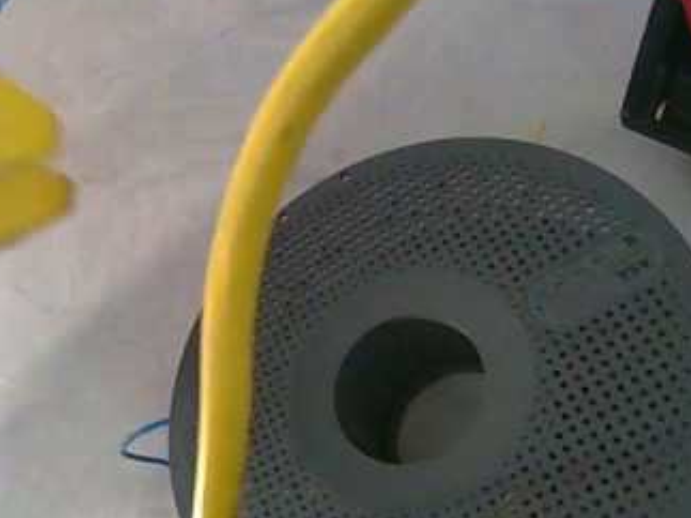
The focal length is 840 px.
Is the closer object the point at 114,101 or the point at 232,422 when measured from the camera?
the point at 232,422

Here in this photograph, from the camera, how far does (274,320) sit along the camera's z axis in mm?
331

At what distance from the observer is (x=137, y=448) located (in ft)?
1.364

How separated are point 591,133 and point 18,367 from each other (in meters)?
0.336

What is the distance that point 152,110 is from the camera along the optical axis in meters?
0.529

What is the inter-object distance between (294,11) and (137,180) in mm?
137

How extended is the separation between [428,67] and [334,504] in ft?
0.809

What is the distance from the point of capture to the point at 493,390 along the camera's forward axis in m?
0.283

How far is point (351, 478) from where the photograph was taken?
28.8 centimetres

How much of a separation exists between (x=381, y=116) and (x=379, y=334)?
16.5cm

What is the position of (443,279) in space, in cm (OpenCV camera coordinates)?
(3.4, 0.8, 30.9)

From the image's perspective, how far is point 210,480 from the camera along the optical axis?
2.47 inches

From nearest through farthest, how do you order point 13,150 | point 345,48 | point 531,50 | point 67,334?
point 345,48
point 13,150
point 531,50
point 67,334

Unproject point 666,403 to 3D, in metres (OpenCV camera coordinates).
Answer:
(0.093, 0.043, 0.259)

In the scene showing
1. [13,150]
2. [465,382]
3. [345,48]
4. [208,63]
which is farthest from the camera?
[208,63]

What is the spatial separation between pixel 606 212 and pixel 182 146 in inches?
11.12

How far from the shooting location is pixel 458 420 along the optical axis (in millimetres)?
347

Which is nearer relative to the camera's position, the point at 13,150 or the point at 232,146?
the point at 13,150

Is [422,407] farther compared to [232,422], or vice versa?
[422,407]

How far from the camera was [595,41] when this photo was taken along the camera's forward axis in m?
0.411

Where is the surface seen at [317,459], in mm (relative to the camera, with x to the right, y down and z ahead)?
(-10, 71, 296)

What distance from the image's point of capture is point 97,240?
19.62 inches

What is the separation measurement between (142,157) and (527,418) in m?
0.323
